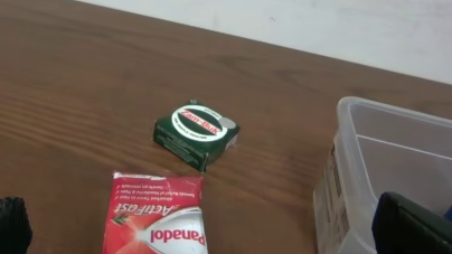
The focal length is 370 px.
**Question:** Edge to edge, how wide is the small green box (inches)?
**Answer:** Approximately 2.4 inches.

**Question:** the depth at the small green box (inches)?
**Answer:** Approximately 13.5 inches.

